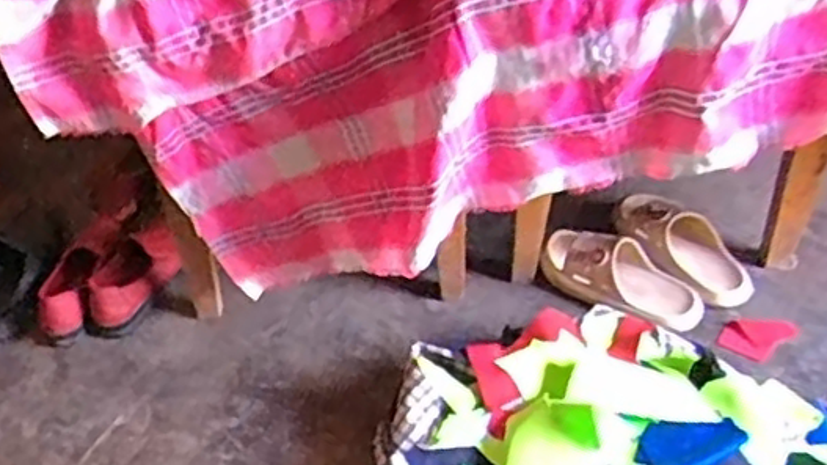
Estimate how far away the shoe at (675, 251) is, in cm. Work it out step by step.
Edge pixels: (624, 198), (751, 297)
Physical size across the view ≈ 22.5 cm
Size in the image = √((751 − 624)² + (297 − 198)²) = 161 px
Focal length ≈ 910 px
Depth = focal length × physical size ÷ size in the image = 910 × 22.5 ÷ 161 = 127.2 cm
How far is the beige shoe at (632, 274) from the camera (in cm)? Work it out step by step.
Edge pixels: (540, 254), (705, 308)
Physical size across the view ≈ 23.6 cm
Size in the image = √((705 − 540)² + (308 − 254)²) = 174 px
Depth = focal length × physical size ÷ size in the image = 910 × 23.6 ÷ 174 = 123.4 cm
